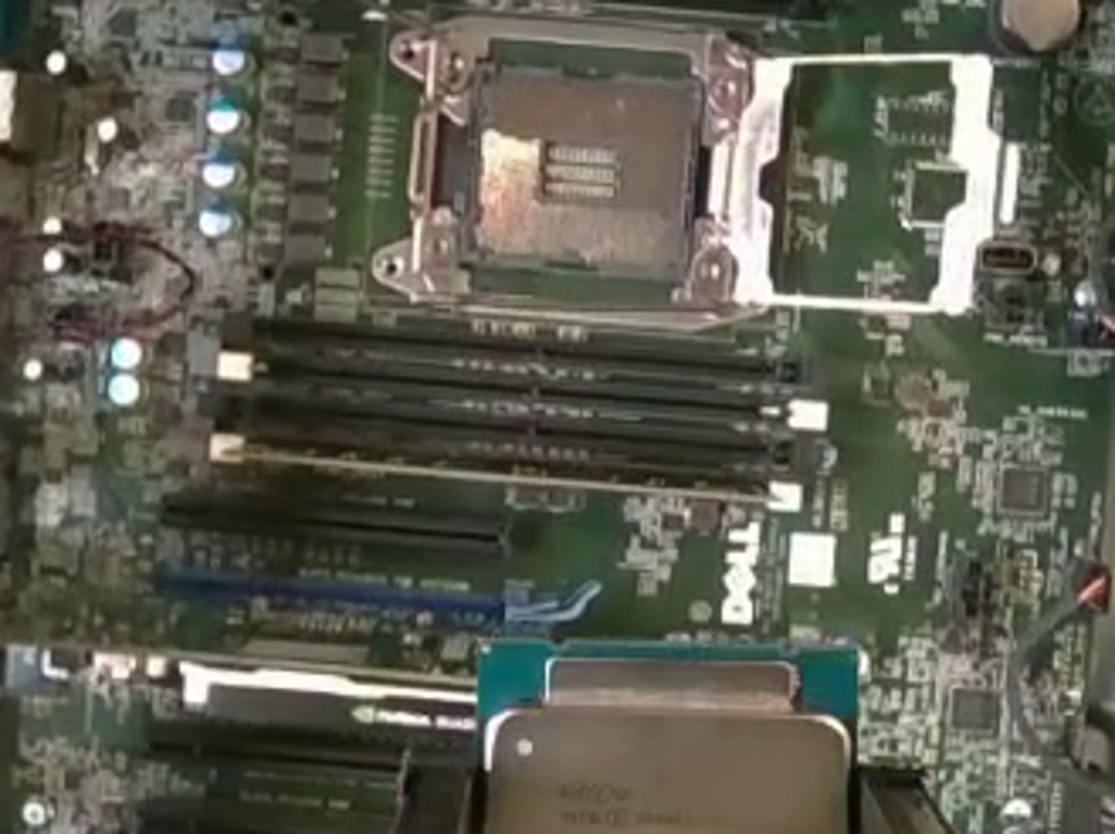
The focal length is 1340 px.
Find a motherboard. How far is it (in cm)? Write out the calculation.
Position in the image: (564, 222)
Endpoints: (15, 333), (1111, 408)
Span in pixels = √((1111 − 15)² + (408 − 333)²) = 1099 px
Real span ≈ 28.6 cm
Depth = focal length × real span ÷ span in pixels = 1340 × 28.6 ÷ 1099 = 34.9 cm
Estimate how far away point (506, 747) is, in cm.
15.7
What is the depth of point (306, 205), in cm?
34.3
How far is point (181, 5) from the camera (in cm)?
34.7
